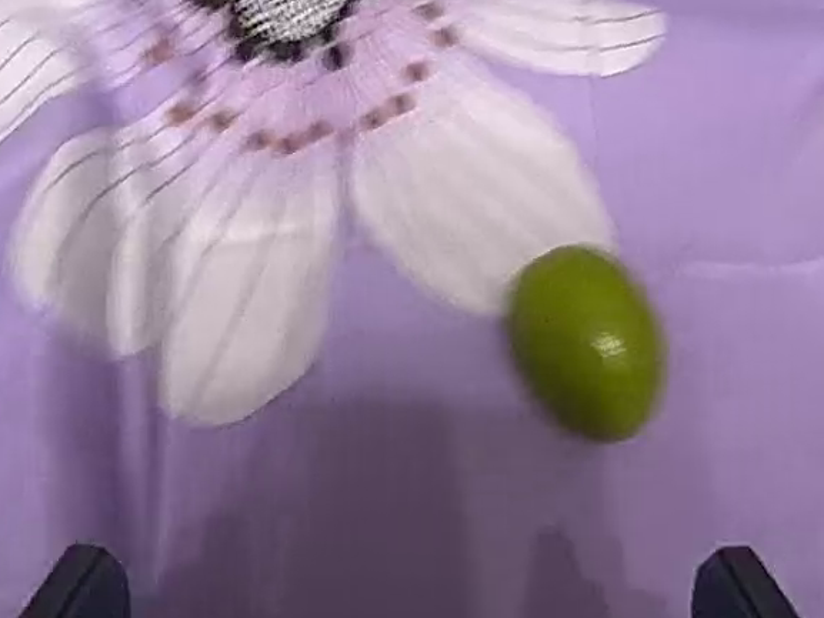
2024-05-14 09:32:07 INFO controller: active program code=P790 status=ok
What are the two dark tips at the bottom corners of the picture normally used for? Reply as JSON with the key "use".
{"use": "gripping and picking up objects"}
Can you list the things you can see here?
Green oval fruit, purple flower-print fabric, two dark gripper tips
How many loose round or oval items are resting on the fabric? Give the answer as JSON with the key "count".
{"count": 1}
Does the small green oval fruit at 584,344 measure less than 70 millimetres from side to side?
yes
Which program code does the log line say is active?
The active program code is P790.
